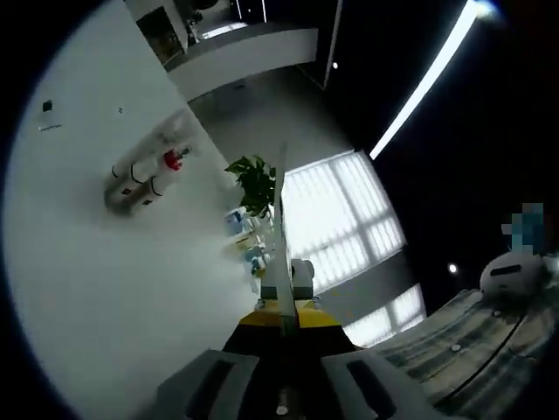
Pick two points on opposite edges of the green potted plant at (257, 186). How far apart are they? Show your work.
Actual span ≈ 37.0 cm
Edges: (245, 156), (267, 212)
Span in the image = √((267 − 245)² + (212 − 156)²) = 60 px
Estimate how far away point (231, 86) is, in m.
2.67
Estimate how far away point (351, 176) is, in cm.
258.5
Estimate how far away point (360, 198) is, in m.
2.54
